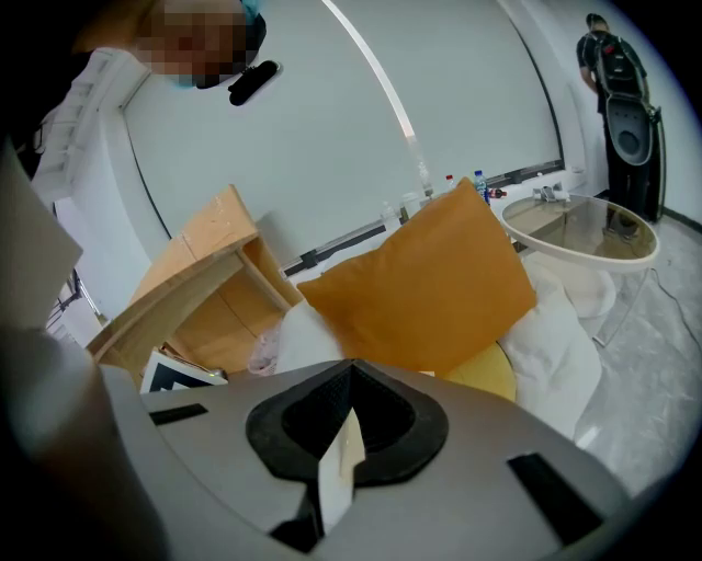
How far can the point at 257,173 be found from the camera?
2.482 feet

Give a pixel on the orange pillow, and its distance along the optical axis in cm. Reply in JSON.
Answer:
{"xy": [422, 286], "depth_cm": 30.5}

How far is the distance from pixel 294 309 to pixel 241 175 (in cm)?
85.8

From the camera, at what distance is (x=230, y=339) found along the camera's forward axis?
929 millimetres

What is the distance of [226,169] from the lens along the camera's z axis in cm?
71.4

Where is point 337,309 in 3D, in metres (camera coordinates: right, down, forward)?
(-0.034, 0.065, 0.347)

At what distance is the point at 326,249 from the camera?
3.430 feet

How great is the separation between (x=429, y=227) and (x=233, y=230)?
2.674 ft

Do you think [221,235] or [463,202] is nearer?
[463,202]

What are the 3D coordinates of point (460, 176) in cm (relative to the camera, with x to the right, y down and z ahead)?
(67.1, -64.2, 83.6)

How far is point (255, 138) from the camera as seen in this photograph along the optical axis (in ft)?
2.170

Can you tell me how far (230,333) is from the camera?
90.8 centimetres

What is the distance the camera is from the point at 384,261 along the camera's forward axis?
318 millimetres

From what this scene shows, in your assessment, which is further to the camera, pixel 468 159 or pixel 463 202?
pixel 468 159

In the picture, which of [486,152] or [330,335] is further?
[486,152]

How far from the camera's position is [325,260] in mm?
1074

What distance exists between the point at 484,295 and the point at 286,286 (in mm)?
782

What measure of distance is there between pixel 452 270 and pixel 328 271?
0.279 metres
